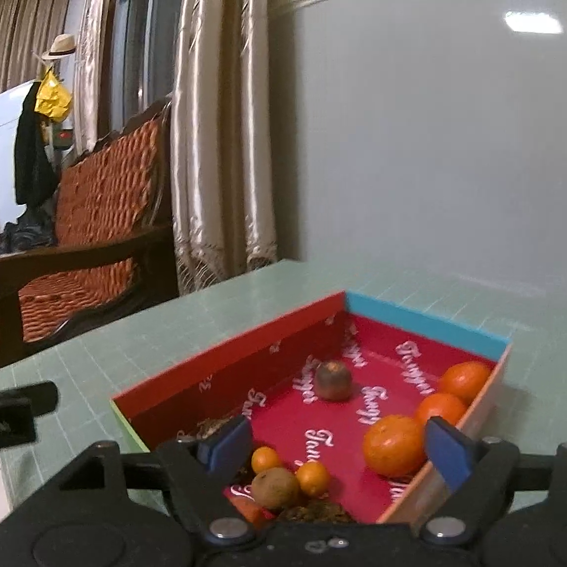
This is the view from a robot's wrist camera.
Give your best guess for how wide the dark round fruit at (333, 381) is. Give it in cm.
3.1
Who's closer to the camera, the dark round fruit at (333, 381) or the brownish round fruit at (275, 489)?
brownish round fruit
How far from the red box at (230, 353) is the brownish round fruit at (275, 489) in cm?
11.5
